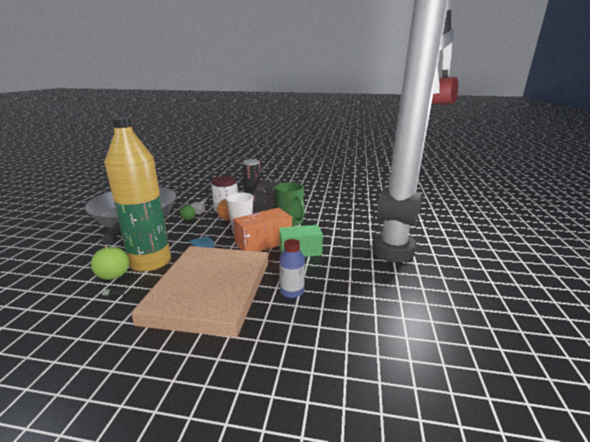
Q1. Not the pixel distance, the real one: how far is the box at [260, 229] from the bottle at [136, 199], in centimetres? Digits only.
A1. 26.7

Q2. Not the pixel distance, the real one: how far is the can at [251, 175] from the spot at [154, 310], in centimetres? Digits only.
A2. 54.9

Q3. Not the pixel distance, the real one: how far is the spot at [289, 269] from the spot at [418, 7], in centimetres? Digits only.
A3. 51.7

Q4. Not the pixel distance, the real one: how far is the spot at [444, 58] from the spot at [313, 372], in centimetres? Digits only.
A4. 104.7

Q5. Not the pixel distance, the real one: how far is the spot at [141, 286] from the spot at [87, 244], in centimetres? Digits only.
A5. 26.7

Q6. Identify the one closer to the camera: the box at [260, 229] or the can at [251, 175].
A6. box

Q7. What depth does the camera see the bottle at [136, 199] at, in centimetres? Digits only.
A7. 66.5

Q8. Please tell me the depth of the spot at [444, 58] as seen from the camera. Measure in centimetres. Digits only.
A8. 108.6

